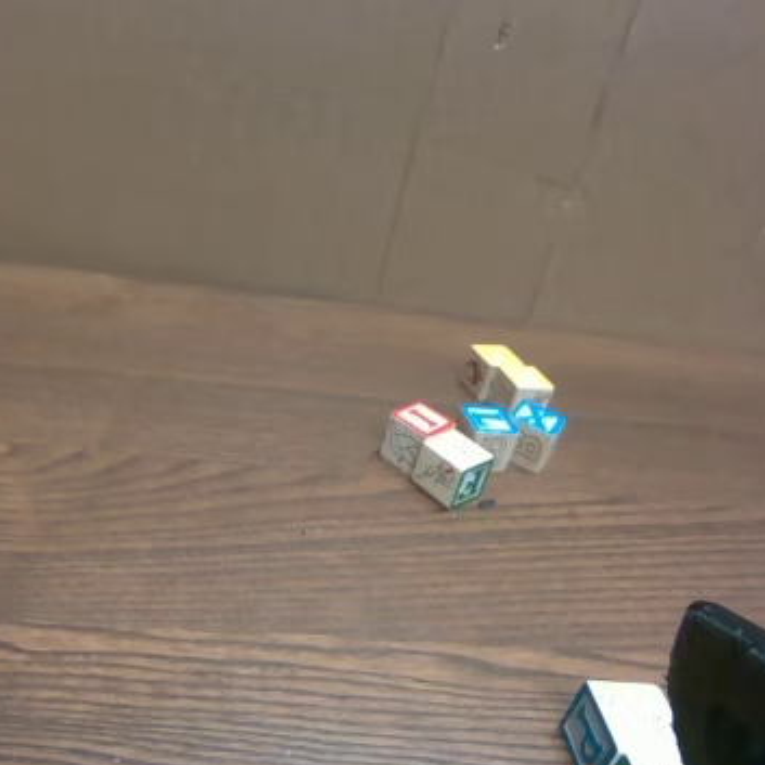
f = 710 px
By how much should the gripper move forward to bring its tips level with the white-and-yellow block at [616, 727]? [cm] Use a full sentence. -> The along-axis distance from the fingertips to the white-and-yellow block at [616, 727] works out to 10.5 centimeters.
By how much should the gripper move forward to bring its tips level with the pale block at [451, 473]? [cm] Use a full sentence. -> The along-axis distance from the fingertips to the pale block at [451, 473] works out to 25.7 centimeters.
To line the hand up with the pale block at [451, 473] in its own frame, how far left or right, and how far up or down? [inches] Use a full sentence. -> The sideways and vertical offset from the gripper's axis to the pale block at [451, 473] is 3.4 inches to the right and 5.4 inches down.
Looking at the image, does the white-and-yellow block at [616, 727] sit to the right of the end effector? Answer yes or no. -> Yes.
